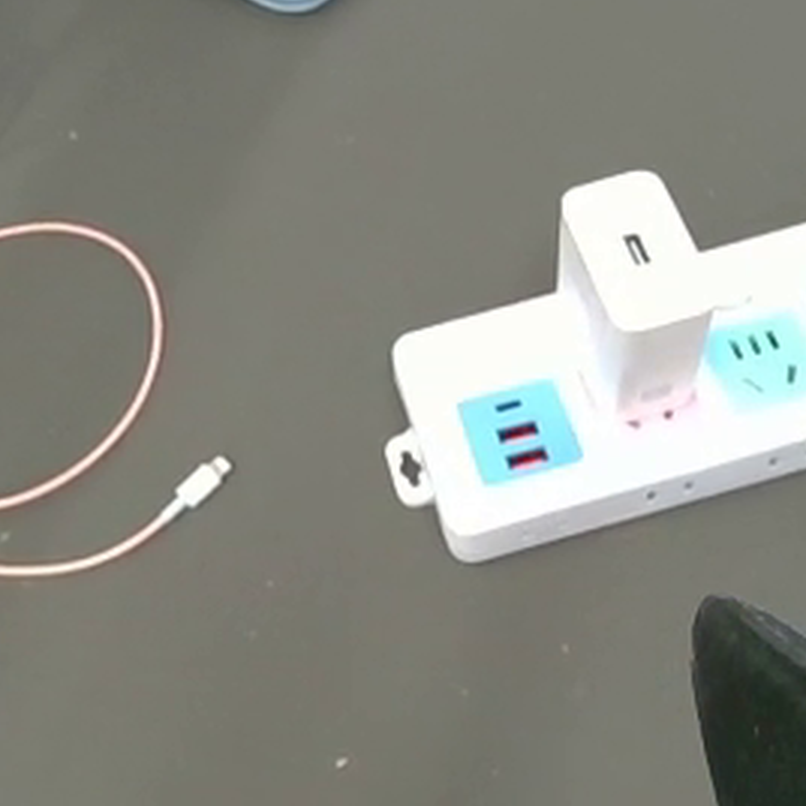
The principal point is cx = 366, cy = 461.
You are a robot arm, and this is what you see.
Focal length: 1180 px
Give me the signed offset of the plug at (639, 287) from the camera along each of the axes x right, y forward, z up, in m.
(0.079, 0.341, 0.050)
